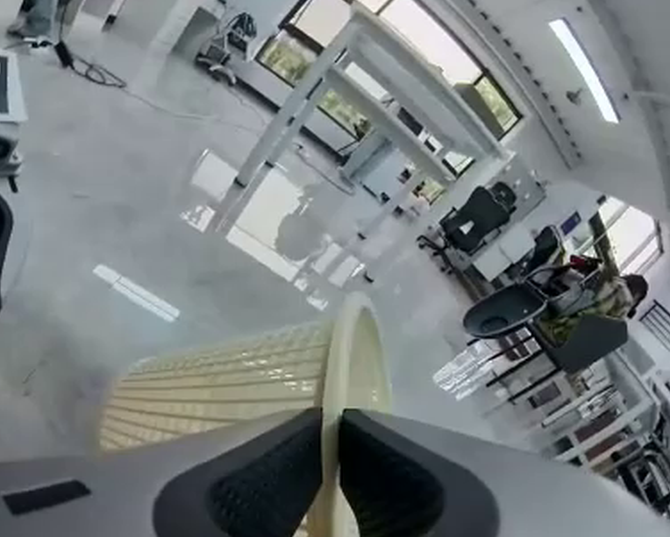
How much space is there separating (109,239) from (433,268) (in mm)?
2860

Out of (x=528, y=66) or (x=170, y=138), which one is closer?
(x=170, y=138)

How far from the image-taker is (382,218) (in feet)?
5.334

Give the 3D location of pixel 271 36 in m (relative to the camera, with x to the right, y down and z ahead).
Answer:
(-0.917, -3.383, 3.202)

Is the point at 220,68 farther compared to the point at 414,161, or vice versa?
the point at 220,68

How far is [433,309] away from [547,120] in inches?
157.57

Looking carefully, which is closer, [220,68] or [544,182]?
[220,68]

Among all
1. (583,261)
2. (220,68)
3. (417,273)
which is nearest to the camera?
(583,261)

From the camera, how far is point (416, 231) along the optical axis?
3.719ft

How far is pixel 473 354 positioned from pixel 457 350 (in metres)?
0.313

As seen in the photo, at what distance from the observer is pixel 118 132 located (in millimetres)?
709

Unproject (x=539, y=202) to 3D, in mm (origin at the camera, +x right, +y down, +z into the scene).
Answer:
(3160, -1060, 3543)

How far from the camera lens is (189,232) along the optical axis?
0.638 m

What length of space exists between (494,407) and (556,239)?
4213mm

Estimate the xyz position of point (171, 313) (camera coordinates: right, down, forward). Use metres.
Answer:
(-0.303, 0.080, 0.450)

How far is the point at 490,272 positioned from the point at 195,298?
180.81 inches

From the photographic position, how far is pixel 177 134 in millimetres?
991

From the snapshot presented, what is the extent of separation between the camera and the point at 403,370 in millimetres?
874

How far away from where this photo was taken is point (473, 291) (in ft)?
11.576

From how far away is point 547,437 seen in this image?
1.609 metres

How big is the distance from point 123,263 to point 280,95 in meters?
3.989

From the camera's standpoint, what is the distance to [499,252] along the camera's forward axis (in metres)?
3.908

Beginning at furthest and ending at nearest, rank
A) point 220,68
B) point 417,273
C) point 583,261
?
point 220,68 → point 417,273 → point 583,261
